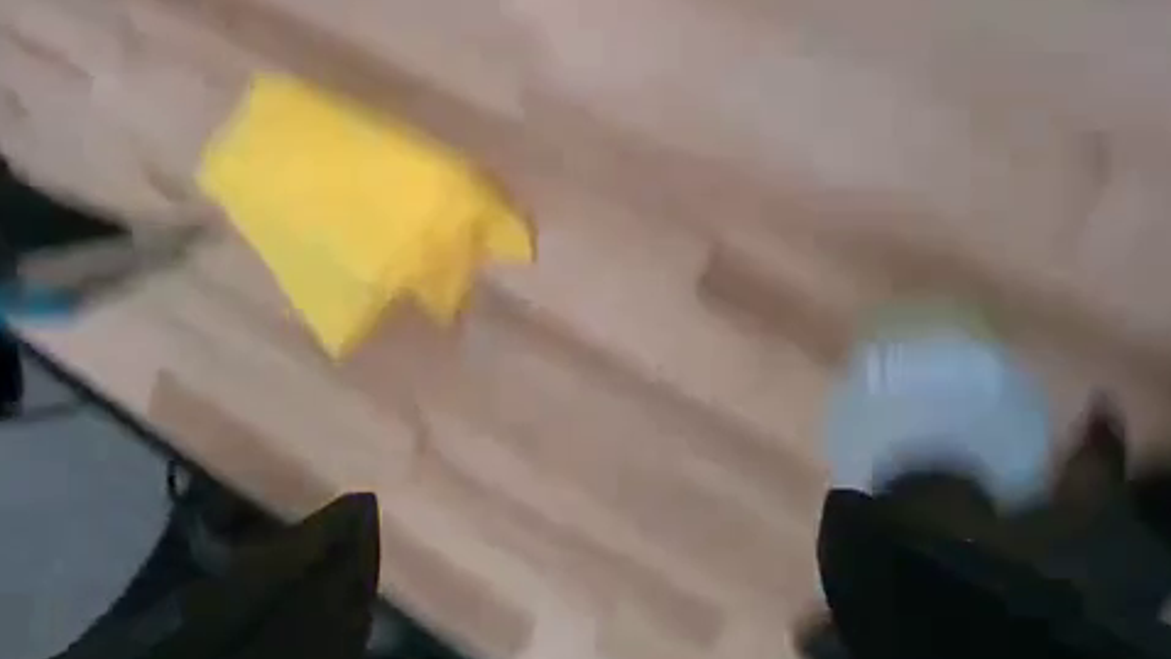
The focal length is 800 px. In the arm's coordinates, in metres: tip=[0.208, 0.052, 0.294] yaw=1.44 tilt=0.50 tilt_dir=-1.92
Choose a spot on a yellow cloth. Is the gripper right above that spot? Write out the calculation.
Yellow cloth: at (368, 211)
Where the gripper would land: (861, 289)
Gap right in the picture ~ -0.258 m
Gap up in the picture ~ 0.033 m
Picture right, in the arm's axes = (cos(yaw), sin(yaw)) = (cos(1.44), sin(1.44)) = (0.130, 0.991)
Picture up, in the arm's axes = (-sin(yaw), cos(yaw)) = (-0.991, 0.130)
Move = gap right * picture right + gap up * picture up = -0.258 * (0.130, 0.991) + 0.033 * (-0.991, 0.130) = (-0.066, -0.251) m
New position = tip + move = (0.208, 0.052) + (-0.066, -0.251) = (0.142, -0.199) m
Length of the move = sqrt((-0.066)**2 + (-0.251)**2) = 0.260 m
Lined up (within 0.02 m)? 0.260 >= 0.02, so no
